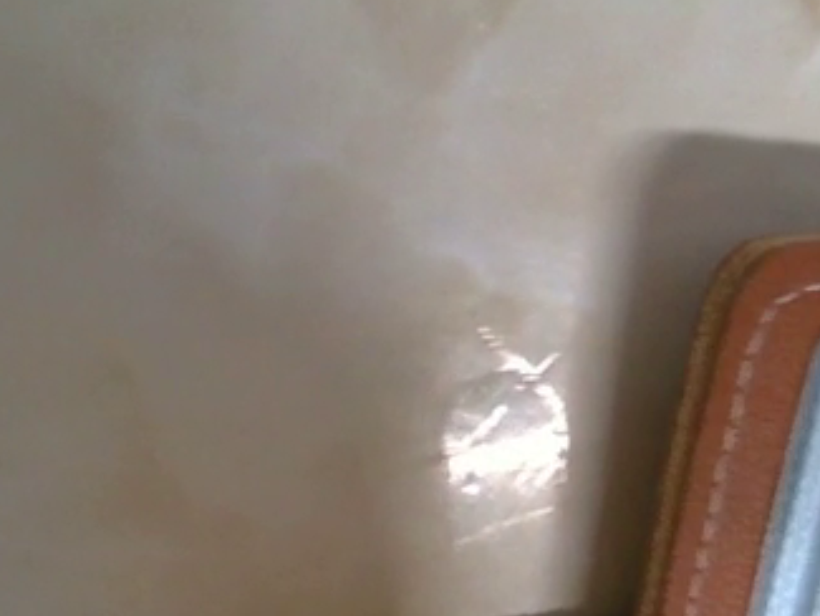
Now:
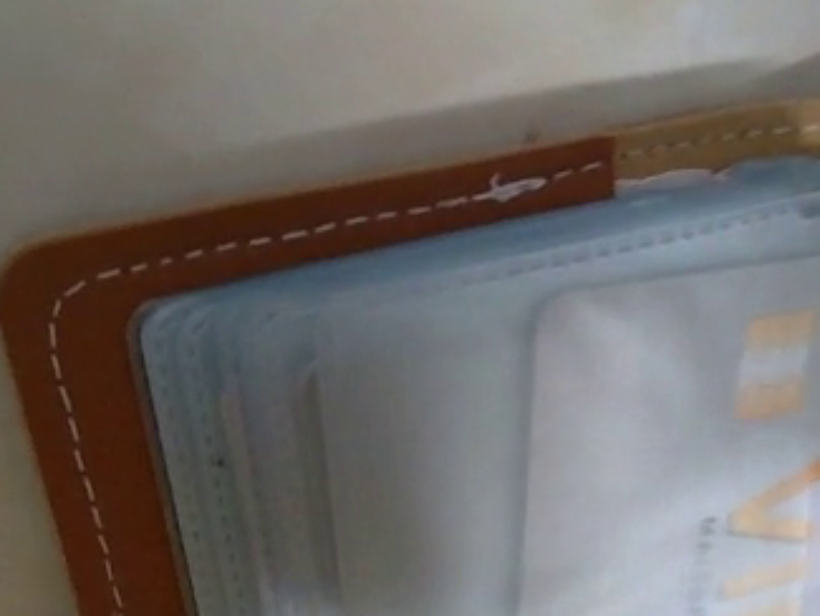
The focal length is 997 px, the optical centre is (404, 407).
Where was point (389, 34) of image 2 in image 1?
out of view
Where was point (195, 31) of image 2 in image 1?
out of view
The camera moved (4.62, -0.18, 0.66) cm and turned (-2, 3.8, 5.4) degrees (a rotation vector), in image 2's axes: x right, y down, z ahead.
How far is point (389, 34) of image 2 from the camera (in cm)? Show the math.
Same point in image 1: out of view, so can't triangulate
Depth: about 8.5 cm
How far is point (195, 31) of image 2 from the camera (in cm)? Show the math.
Same point in image 1: out of view, so can't triangulate
Depth: about 7.9 cm
